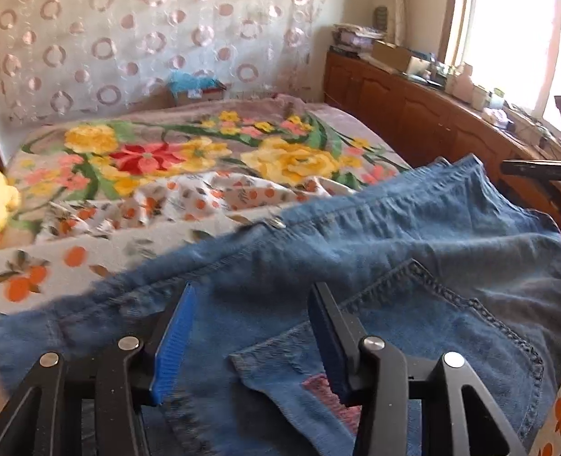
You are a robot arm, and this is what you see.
The distance separating point column 131, row 284 and the blue denim pants at column 349, row 262 is roughly 5 inches.
In the depth comparison of point column 131, row 284 and the blue denim pants at column 349, row 262, the closer one is point column 131, row 284.
The distance from the camera to point column 91, row 179 is 23 inches.
